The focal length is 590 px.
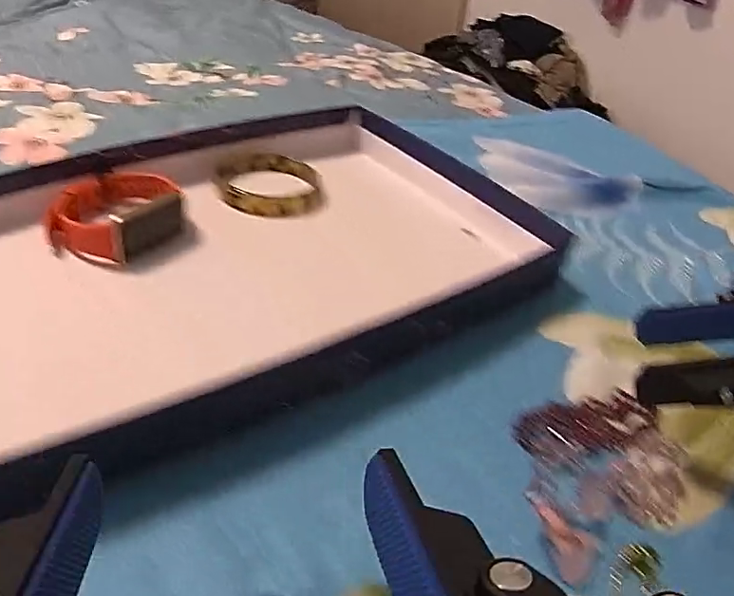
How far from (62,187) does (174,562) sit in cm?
21.7

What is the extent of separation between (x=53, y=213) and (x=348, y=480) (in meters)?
0.19

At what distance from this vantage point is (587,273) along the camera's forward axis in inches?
12.97

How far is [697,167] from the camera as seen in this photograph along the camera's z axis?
4.862 feet

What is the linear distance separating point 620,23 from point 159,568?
185.1 centimetres

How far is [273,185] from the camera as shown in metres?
0.34

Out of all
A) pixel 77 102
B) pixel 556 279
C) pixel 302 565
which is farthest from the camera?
pixel 77 102

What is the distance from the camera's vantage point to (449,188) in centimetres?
35.3

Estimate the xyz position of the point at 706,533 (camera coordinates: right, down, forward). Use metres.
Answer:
(0.144, 0.090, 0.194)

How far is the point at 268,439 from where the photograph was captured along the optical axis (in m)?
0.20

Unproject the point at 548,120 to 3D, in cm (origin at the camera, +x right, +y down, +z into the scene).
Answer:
(19.0, -17.6, 55.5)

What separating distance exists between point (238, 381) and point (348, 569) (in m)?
0.07

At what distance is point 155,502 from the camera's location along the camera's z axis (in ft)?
0.55

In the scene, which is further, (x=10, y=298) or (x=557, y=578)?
(x=10, y=298)

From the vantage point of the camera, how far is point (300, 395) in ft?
0.68

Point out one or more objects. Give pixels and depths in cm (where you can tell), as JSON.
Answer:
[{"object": "bangle", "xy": [269, 184]}, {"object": "tray", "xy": [74, 454]}, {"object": "orange watch", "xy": [117, 221], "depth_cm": 24.5}]

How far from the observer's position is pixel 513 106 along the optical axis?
0.86 m

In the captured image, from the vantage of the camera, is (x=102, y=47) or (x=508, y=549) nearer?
(x=508, y=549)
